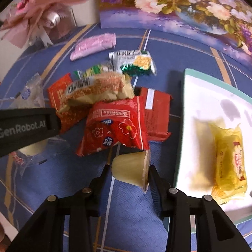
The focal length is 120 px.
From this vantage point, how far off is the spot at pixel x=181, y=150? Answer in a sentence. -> From the viewpoint of this photo, the spot at pixel x=181, y=150 is 11.7 centimeters away.
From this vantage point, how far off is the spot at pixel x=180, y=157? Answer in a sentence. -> From the viewpoint of this photo, the spot at pixel x=180, y=157 is 11.8 centimeters away.
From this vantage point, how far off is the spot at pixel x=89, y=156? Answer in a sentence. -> From the viewpoint of this photo, the spot at pixel x=89, y=156 is 15.0 centimeters away.
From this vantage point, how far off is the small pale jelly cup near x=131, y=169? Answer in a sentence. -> From the viewpoint of this photo, the small pale jelly cup near x=131, y=169 is 10.7 centimeters away.
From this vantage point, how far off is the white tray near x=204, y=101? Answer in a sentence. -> From the viewpoint of this photo, the white tray near x=204, y=101 is 16.5 centimeters away.
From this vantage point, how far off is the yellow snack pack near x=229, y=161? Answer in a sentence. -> From the viewpoint of this photo, the yellow snack pack near x=229, y=161 is 9.2 centimeters away.
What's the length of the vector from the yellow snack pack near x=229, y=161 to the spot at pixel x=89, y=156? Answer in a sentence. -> As the crow flies, the yellow snack pack near x=229, y=161 to the spot at pixel x=89, y=156 is 17.5 centimeters.
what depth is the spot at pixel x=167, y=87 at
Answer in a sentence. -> Looking through the camera, the spot at pixel x=167, y=87 is about 18.1 centimeters away.
